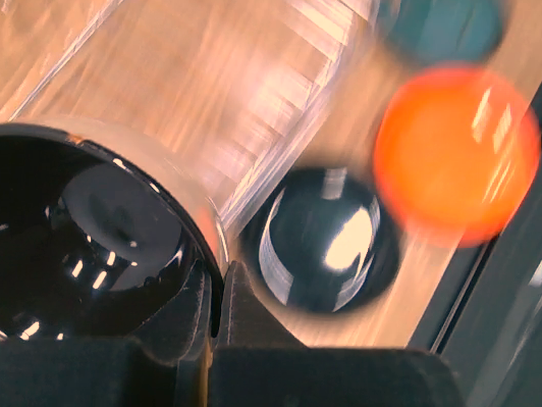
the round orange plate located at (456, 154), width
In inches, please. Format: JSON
{"value_in": 6.0}
